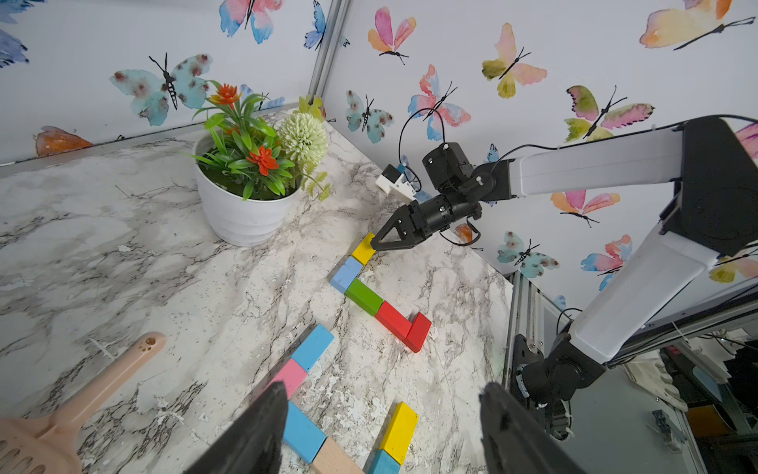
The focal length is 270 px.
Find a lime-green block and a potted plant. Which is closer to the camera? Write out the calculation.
Lime-green block: at (359, 292), depth ≈ 43.5 cm
Potted plant: at (256, 162), depth ≈ 29.7 cm
Comparison: 29.7 < 43.5
Closer: potted plant
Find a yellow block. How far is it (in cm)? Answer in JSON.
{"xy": [396, 443], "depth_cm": 33.4}
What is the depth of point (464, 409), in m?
0.424
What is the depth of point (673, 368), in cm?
106.2
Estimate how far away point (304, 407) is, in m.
0.322
